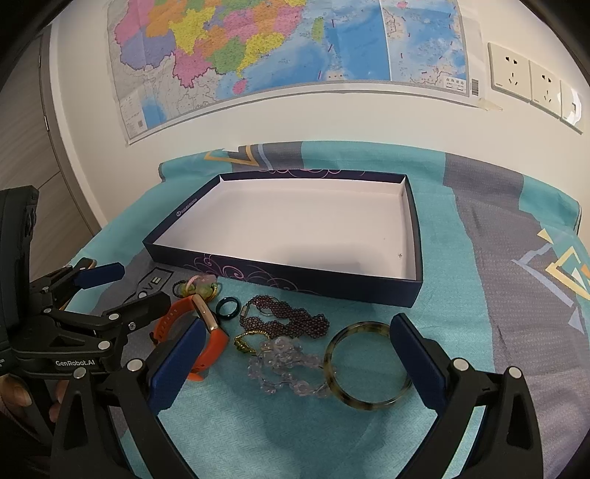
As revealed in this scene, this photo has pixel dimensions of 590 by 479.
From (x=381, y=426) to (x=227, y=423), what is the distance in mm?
97

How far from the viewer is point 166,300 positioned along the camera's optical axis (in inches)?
5.51

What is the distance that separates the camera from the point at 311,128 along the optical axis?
0.361 metres

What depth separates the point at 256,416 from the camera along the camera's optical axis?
4.56 inches

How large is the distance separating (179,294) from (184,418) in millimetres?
124

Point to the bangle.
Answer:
(369, 365)

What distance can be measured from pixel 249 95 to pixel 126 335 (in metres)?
0.436

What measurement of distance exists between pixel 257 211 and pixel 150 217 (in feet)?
0.761

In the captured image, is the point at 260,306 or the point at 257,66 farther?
the point at 257,66

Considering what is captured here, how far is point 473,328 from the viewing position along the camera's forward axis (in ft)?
0.422

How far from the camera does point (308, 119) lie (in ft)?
1.157

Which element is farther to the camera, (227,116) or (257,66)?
(227,116)

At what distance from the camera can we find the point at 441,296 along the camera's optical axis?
15.7 cm

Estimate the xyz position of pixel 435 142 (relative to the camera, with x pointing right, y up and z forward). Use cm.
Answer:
(23.1, 18.8, 28.9)

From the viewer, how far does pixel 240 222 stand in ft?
0.914

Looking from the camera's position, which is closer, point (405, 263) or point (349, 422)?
point (349, 422)

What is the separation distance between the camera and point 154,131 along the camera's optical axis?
1.570 feet

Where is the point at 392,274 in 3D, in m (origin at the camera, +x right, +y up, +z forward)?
(0.084, -0.017, 0.184)
